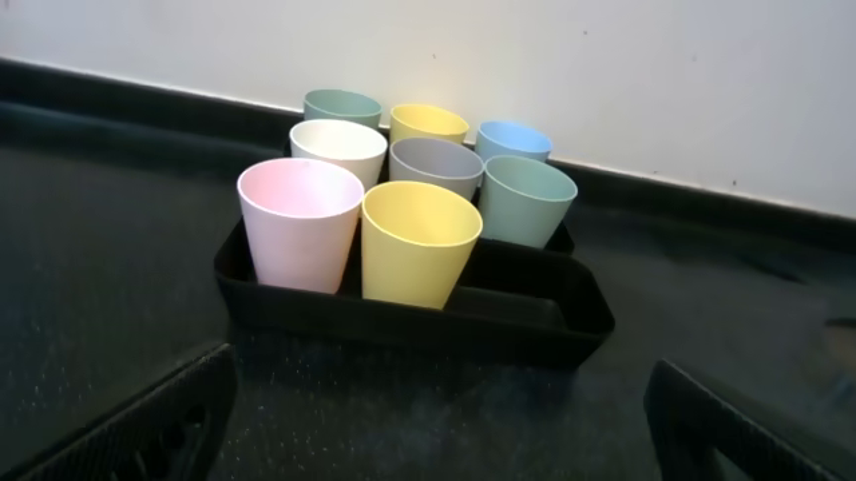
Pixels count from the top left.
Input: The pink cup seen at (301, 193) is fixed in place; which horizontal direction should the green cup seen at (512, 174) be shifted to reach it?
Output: left
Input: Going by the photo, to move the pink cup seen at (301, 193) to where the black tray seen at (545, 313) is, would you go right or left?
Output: right
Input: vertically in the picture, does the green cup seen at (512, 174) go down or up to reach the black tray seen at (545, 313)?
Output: down
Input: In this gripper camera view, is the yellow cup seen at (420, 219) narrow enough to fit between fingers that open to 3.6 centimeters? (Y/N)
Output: N
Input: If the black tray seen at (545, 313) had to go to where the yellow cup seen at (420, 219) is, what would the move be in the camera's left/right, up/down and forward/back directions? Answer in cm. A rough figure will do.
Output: left: 10, up: 7 and back: 4
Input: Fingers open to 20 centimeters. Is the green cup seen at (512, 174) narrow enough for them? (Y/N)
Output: Y
